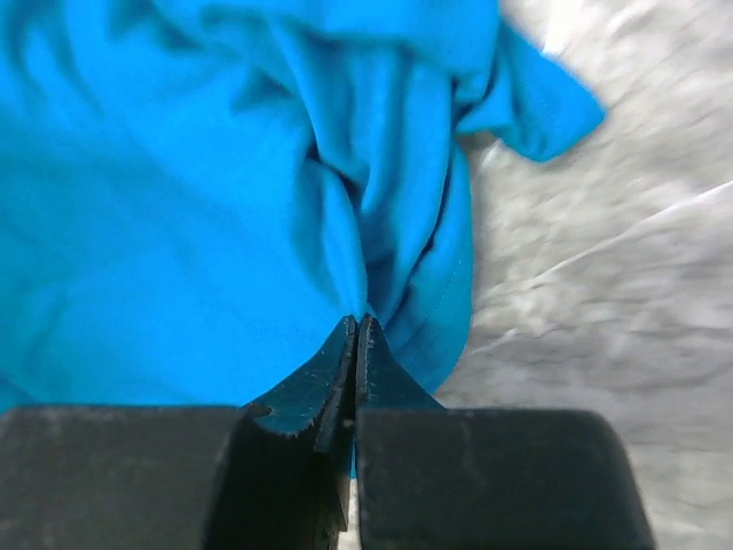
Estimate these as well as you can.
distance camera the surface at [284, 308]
17.6 cm
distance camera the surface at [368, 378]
9.3 cm
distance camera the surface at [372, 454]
3.2 cm
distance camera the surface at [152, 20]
17.2 cm
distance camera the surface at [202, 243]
18.5 cm
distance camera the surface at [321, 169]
16.0 cm
